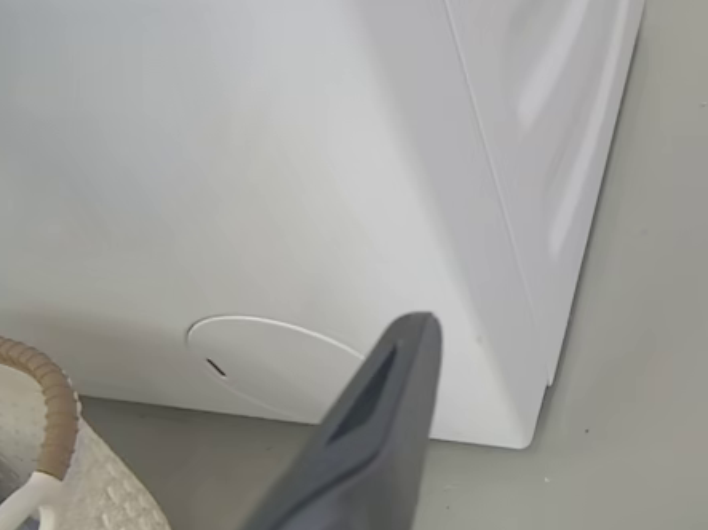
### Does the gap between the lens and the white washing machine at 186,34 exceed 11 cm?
Yes.

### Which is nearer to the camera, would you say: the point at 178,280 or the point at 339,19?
Closer: the point at 339,19

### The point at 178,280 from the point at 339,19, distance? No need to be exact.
I'd say 18 cm.

